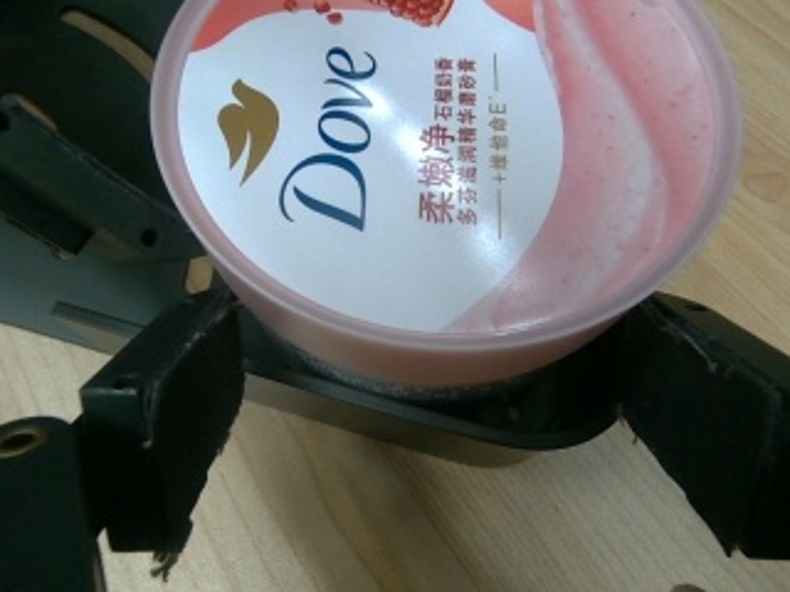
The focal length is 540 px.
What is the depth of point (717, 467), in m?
0.072
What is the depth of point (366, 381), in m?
0.084
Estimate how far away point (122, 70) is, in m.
0.182
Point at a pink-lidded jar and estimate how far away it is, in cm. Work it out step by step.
Pixel: (448, 164)
Edges: (174, 196), (727, 196)
Apparent size = 727 − 174 = 553 px
True size ≈ 7.3 cm
Depth = focal length × true size ÷ apparent size = 540 × 7.3 ÷ 553 = 7.1 cm
